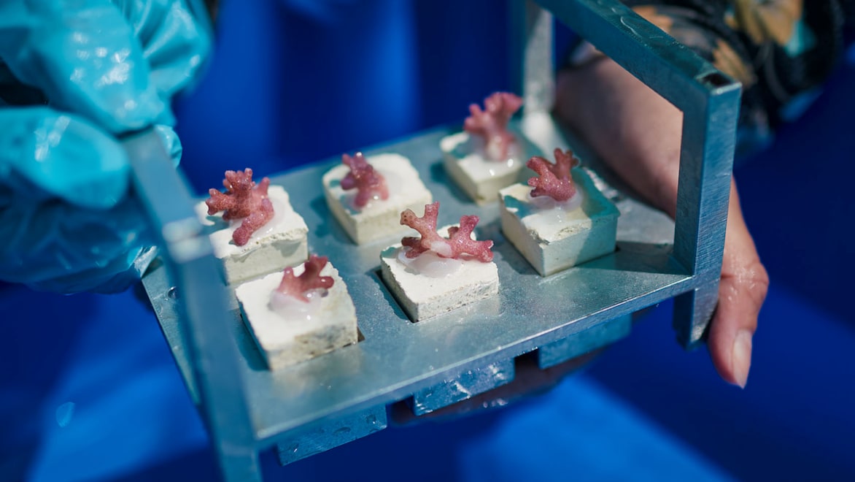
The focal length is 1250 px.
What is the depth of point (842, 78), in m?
0.621
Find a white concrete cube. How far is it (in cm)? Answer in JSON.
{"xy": [299, 324], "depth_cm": 43.4}
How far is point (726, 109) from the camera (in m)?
0.420
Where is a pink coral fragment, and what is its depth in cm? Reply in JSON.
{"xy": [441, 243], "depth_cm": 45.1}
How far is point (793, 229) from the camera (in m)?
0.660
